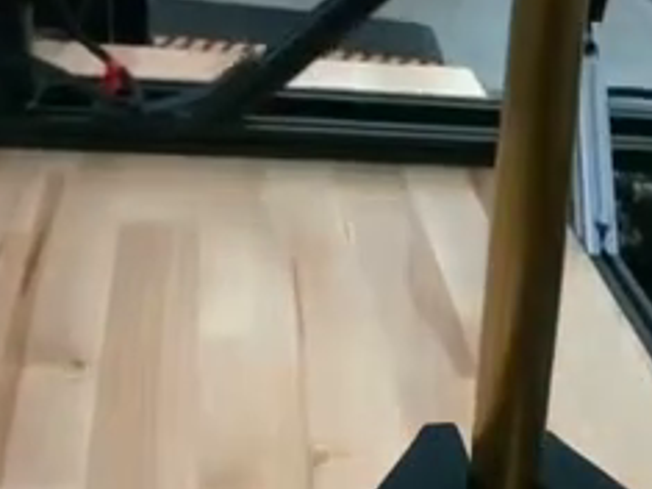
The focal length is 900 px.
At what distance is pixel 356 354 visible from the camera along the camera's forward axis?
0.443 meters

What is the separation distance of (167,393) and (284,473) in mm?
70

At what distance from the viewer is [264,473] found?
1.210ft

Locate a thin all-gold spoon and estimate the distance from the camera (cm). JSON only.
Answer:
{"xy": [522, 131], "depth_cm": 8.3}

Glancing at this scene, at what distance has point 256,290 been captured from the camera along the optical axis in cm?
48.1

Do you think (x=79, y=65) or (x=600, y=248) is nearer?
(x=600, y=248)

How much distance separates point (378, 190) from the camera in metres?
0.590

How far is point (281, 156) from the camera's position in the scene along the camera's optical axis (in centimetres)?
60.9

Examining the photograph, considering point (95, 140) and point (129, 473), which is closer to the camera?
point (129, 473)

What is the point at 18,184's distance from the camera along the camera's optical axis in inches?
21.43

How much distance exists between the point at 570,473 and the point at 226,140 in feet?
1.732

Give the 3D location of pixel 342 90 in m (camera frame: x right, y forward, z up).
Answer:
(0.014, 0.669, 0.111)

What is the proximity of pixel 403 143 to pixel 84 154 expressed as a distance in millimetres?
208

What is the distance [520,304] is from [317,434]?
0.317 metres

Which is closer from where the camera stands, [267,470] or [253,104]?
[267,470]

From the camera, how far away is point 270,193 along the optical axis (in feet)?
1.870

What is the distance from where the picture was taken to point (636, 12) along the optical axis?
3704mm

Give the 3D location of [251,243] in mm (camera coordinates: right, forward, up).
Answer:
(-42, 520, 0)
